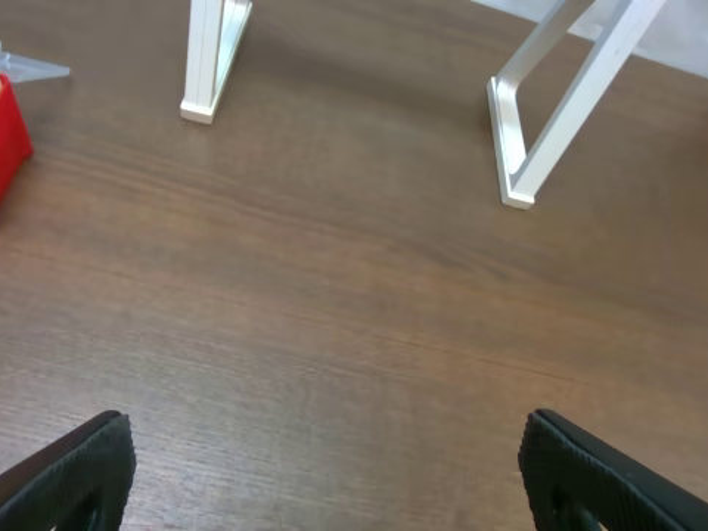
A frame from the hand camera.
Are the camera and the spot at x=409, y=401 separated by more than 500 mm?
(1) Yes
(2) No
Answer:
2
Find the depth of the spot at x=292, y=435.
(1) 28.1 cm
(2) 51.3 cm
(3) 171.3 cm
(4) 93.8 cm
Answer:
1
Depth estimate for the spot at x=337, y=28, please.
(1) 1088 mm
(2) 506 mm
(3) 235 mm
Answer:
2
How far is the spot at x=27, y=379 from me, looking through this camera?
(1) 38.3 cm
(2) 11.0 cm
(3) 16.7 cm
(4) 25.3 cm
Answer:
4
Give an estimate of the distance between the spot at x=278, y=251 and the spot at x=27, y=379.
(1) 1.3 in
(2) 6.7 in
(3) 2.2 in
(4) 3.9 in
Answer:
2
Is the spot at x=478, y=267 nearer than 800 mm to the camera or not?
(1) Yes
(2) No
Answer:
1
